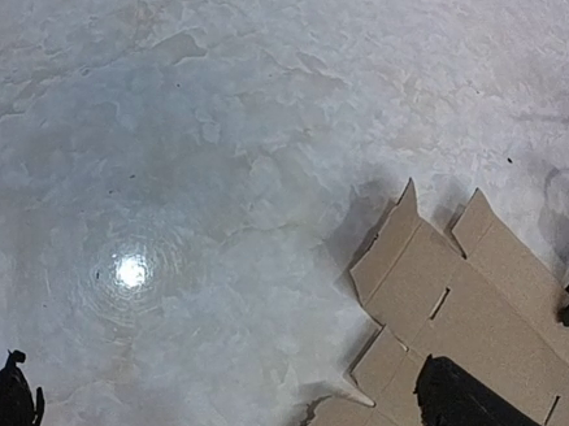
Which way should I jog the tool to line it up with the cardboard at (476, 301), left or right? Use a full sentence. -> Horizontally, the cardboard at (476, 301) is offset from the gripper to the right.
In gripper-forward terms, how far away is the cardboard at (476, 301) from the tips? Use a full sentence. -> Looking down the gripper's axis, the fingertips are behind the cardboard at (476, 301) by 0.183 meters.
